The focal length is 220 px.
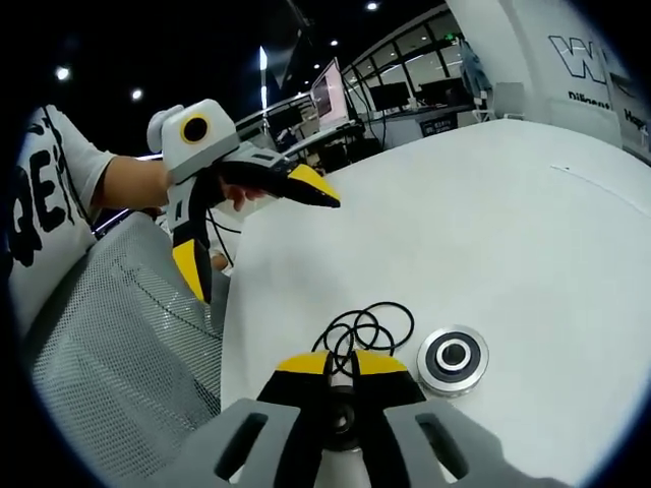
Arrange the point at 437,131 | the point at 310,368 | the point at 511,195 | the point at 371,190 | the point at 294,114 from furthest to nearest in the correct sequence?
the point at 294,114, the point at 437,131, the point at 371,190, the point at 511,195, the point at 310,368

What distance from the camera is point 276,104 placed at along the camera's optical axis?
3.656 m

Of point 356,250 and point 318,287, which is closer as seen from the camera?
point 318,287

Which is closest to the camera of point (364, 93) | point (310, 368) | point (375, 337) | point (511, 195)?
point (310, 368)

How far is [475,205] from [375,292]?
0.557ft

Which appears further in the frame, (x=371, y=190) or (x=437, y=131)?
(x=437, y=131)

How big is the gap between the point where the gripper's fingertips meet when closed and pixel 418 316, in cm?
6.1

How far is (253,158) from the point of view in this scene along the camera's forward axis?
176mm

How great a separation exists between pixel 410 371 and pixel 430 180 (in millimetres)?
303

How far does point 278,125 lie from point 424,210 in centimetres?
334.1

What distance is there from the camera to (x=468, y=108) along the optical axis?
1.468 m

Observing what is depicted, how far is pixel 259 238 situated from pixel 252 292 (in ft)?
0.520

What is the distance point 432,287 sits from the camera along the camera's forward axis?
0.523ft

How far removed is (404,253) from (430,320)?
83 mm

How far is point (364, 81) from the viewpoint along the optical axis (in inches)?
131.38

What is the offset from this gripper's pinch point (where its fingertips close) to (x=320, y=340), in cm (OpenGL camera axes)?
(-1.5, -1.0, -3.4)

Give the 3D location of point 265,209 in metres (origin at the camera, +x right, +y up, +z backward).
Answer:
(-0.175, 0.100, -0.523)

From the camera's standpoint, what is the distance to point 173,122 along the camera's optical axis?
0.402 ft

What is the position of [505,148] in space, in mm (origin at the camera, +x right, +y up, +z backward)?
(389, 229, -336)

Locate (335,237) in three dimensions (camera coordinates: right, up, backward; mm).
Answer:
(1, 15, -280)

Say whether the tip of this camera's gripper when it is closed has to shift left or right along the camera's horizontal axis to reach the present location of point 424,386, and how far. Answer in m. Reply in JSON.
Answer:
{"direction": "right", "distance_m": 0.049}

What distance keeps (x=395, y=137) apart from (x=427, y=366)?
230.2 cm

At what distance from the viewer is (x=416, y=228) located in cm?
23.2

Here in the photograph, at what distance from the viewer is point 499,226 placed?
0.582ft

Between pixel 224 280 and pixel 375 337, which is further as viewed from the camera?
pixel 224 280

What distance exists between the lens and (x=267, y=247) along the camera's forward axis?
0.336 m

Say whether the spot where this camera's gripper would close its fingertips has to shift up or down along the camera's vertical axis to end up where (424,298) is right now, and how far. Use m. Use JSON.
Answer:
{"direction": "up", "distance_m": 0.023}
